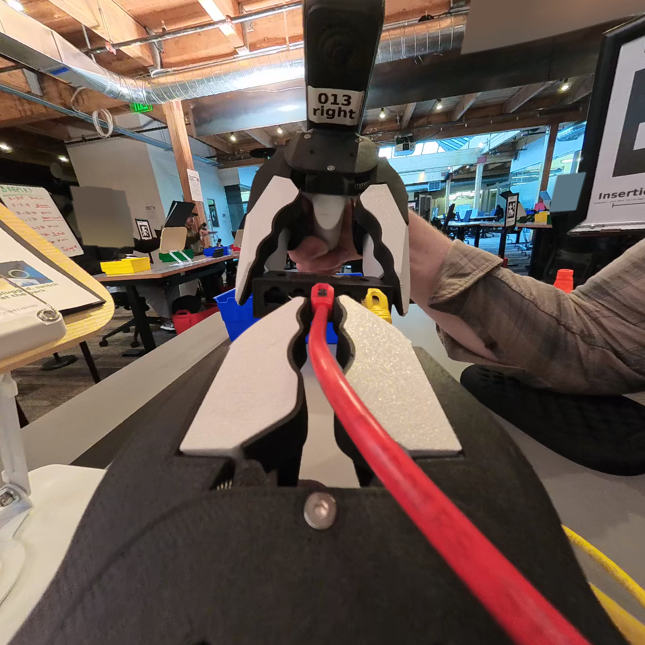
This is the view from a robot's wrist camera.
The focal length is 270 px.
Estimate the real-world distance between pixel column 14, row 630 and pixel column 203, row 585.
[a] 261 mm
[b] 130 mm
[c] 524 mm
[a] 261 mm
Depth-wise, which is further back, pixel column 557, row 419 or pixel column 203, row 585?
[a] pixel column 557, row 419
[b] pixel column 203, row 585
[a] pixel column 557, row 419
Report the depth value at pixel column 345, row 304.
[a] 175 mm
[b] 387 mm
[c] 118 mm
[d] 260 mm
[c] 118 mm
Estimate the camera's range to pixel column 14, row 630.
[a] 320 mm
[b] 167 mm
[b] 167 mm
